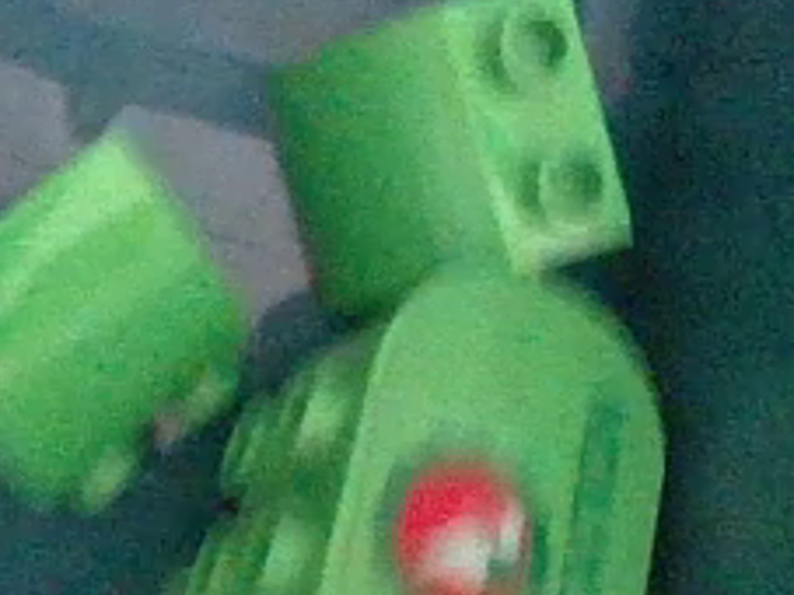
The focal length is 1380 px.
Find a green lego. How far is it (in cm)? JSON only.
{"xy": [442, 131], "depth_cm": 15.4}
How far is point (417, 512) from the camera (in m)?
0.14
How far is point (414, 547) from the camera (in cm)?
14.0
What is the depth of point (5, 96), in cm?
17.3
